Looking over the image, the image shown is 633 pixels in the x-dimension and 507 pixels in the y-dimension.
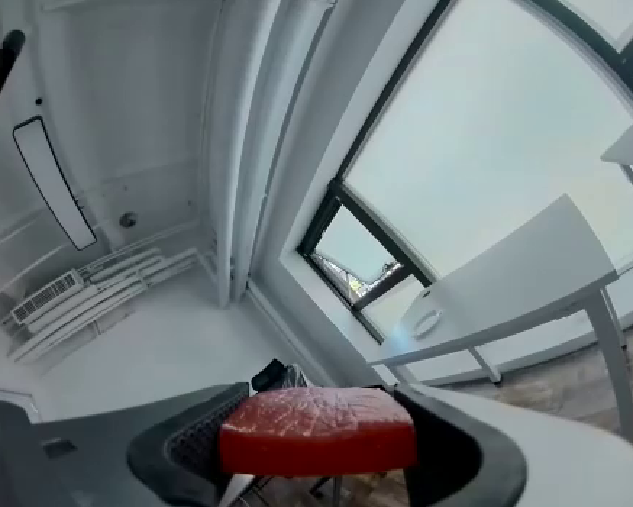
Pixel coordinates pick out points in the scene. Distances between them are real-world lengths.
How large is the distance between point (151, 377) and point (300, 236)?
7.987 ft

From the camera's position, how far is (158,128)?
1.70 metres

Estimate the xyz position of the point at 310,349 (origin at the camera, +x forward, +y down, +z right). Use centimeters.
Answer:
(252.7, 118.4, -7.2)

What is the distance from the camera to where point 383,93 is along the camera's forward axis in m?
1.17

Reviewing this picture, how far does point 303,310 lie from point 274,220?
3.453 ft

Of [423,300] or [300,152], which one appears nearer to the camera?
[423,300]

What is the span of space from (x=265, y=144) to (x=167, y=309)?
8.208 feet

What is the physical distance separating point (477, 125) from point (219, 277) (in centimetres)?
242.7

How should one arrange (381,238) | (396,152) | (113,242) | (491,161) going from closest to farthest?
(491,161) < (396,152) < (381,238) < (113,242)

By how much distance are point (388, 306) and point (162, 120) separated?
277.6 cm

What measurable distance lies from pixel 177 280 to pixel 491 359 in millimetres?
3521

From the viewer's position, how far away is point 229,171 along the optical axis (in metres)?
1.20

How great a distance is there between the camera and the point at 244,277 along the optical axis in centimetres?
242.8

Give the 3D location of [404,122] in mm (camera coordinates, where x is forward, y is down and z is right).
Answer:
(1222, -826, 545)

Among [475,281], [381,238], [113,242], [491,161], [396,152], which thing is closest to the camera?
[475,281]

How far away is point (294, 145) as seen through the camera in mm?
1451

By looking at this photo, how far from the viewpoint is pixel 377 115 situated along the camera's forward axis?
4.156 ft

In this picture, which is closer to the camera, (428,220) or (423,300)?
(423,300)

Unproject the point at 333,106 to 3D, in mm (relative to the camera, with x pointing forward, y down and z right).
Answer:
(1135, -839, 98)

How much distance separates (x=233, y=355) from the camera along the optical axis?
8.115ft

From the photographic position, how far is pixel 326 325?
2.17m

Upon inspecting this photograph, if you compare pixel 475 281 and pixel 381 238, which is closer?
pixel 475 281

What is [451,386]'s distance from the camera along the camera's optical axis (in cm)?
131.9
